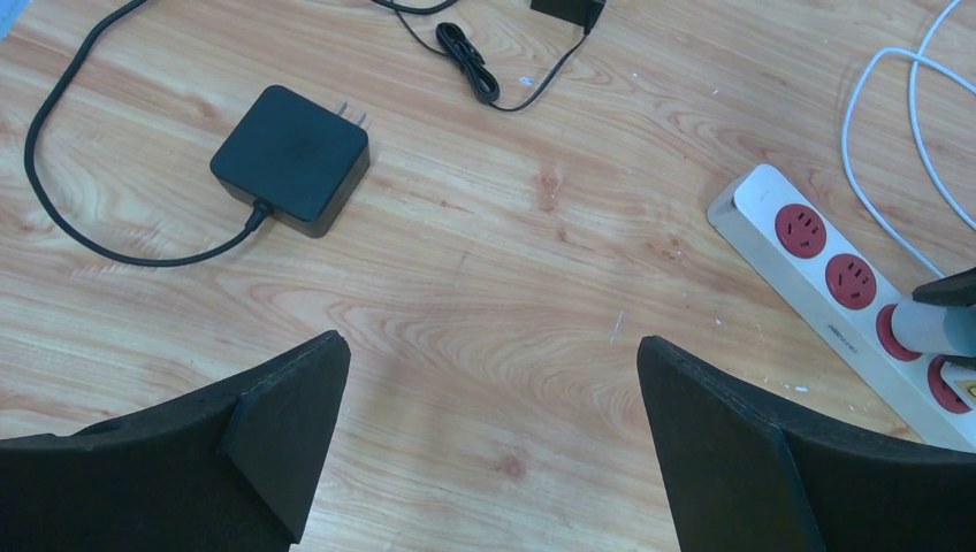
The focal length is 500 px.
Were the black adapter near [291, 154] moved across to the gripper's other side, would it appear left of the gripper in the image?
(A) no
(B) yes
=> (A) no
In image terms, which way, left or right, should the gripper shift to go from the strip near [759, 201] over to the black adapter near [291, 154]?
(A) right
(B) left
=> (B) left
